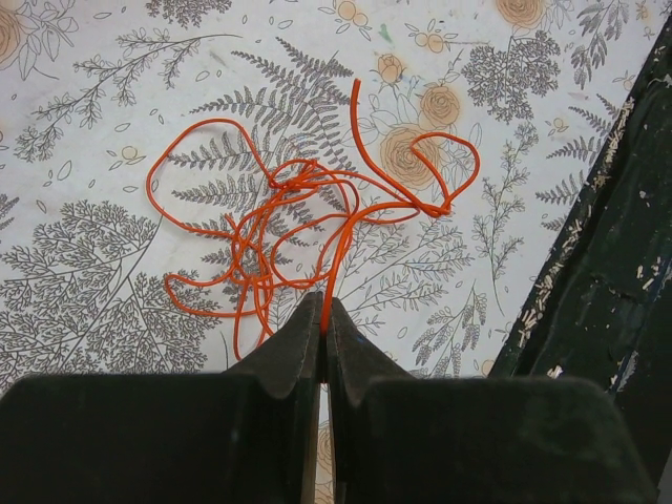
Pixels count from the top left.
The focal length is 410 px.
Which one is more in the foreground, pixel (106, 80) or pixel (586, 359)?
Pixel (106, 80).
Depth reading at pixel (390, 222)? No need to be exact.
24 cm.
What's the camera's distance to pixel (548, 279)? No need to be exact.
27 cm.
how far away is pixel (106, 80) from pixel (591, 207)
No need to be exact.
32 cm.
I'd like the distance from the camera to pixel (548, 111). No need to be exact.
28 cm.
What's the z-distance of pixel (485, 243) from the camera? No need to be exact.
26 cm.
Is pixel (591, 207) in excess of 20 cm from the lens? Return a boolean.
True
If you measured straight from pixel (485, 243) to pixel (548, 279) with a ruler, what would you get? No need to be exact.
5 cm.
